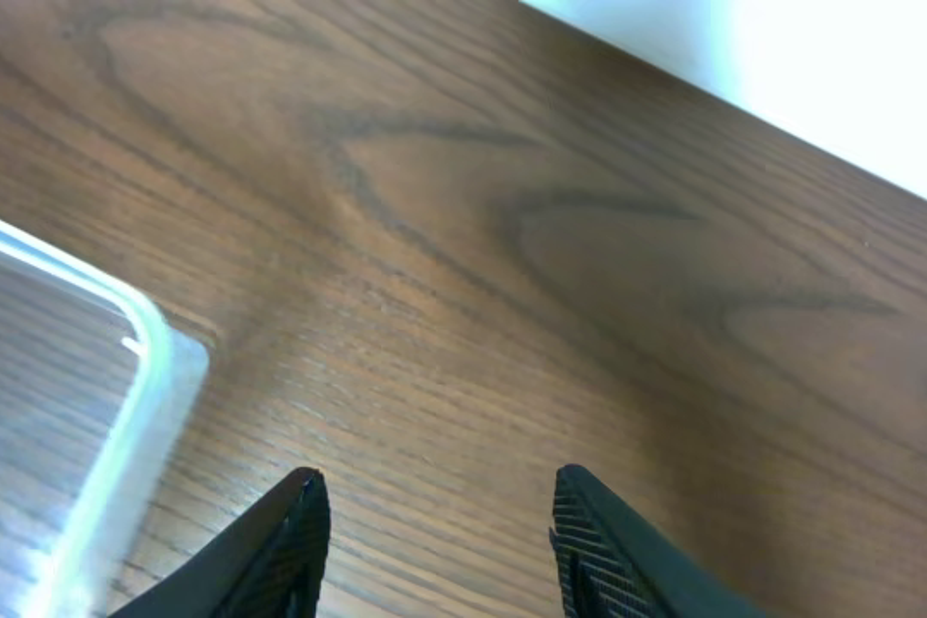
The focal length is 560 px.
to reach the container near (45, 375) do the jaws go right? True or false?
False.
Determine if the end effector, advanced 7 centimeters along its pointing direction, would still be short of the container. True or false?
True.
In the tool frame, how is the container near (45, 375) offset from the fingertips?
Left by 15.5 centimeters, down by 4.5 centimeters and forward by 11.6 centimeters.
